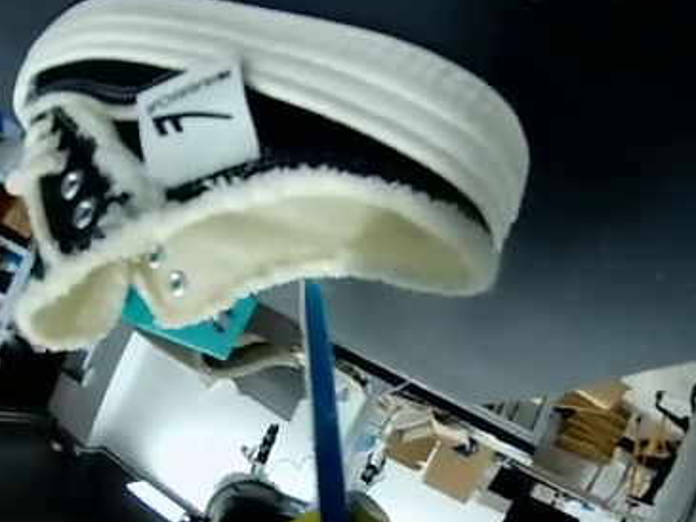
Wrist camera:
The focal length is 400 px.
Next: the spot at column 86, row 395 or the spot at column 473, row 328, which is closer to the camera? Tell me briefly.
I'd say the spot at column 473, row 328.

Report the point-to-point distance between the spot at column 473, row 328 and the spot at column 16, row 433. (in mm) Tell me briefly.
I get 4748 mm.

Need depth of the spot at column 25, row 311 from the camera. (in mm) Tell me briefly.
It's about 107 mm away.

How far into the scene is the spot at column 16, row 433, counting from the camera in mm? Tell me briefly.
About 2888 mm from the camera.

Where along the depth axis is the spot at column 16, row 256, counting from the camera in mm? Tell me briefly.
It's 2382 mm away.

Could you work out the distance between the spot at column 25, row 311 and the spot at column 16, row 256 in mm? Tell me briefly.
Estimated: 3370 mm.

